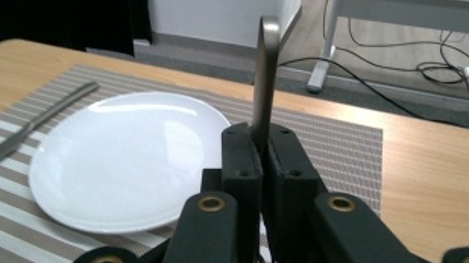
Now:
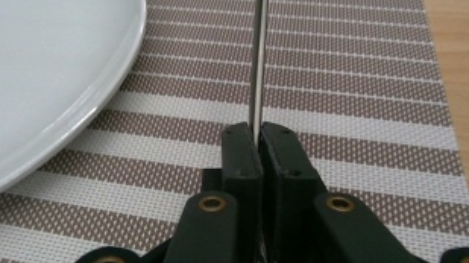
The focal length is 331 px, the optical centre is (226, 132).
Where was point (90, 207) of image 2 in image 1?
hidden
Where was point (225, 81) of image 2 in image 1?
hidden
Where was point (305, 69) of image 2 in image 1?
hidden
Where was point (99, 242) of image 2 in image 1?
hidden
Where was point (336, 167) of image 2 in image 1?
hidden
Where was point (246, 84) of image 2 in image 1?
hidden
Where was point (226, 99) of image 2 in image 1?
hidden
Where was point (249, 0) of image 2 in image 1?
hidden
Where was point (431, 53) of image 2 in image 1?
[379, 196]
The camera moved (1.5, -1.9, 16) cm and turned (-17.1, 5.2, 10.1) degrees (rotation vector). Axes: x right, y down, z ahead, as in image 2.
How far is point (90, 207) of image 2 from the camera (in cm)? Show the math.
Same point in image 1: hidden, so can't triangulate
Depth ~ 12.3 cm
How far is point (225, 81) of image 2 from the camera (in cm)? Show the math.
Same point in image 1: hidden, so can't triangulate
Depth ~ 15.5 cm
